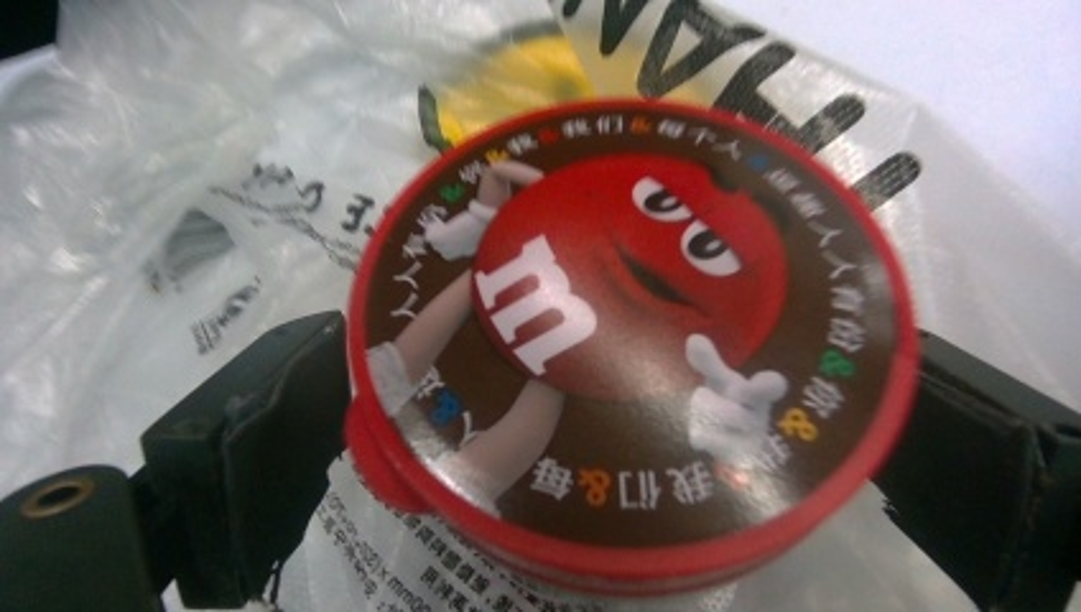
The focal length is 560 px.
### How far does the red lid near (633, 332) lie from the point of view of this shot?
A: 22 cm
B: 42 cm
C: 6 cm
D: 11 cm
C

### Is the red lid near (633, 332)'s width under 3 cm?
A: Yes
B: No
B

